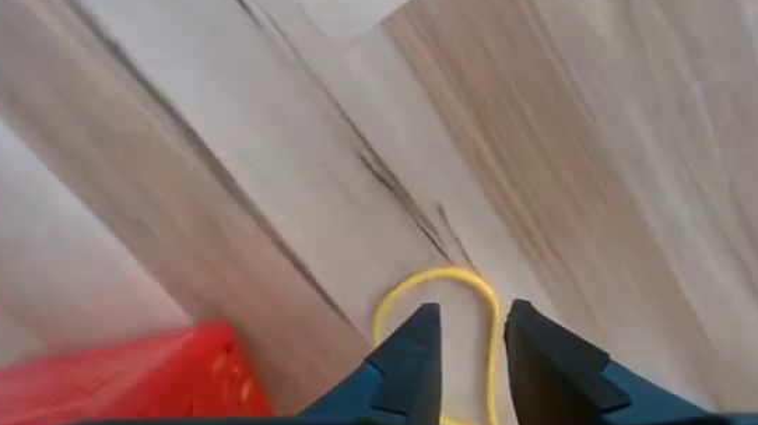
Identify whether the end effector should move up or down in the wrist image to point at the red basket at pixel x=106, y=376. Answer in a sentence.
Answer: In the gripper's camera frame, the direction toward the red basket at pixel x=106, y=376 is down.
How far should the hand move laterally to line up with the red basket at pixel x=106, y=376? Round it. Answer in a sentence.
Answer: Seen from the wrist camera, the red basket at pixel x=106, y=376 is offset from the fingertips by 9 cm left.
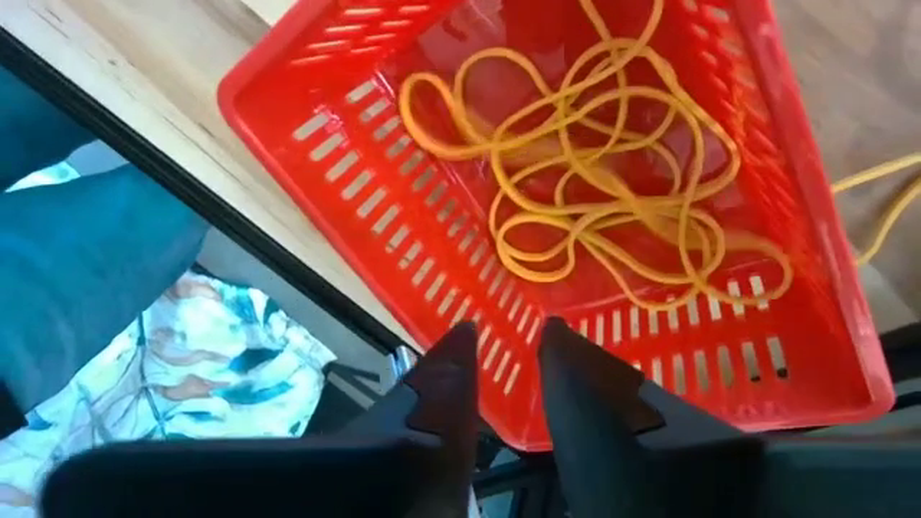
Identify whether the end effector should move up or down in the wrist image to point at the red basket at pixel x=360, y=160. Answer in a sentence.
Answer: In the gripper's camera frame, the direction toward the red basket at pixel x=360, y=160 is up.
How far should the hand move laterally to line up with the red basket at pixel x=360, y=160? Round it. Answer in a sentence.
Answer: Seen from the wrist camera, the red basket at pixel x=360, y=160 is offset from the fingertips by 4 cm left.
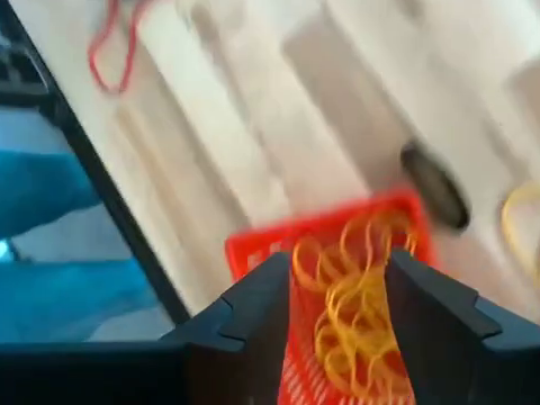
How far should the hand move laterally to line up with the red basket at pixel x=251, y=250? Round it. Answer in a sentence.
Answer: Seen from the wrist camera, the red basket at pixel x=251, y=250 is offset from the fingertips by 5 cm left.
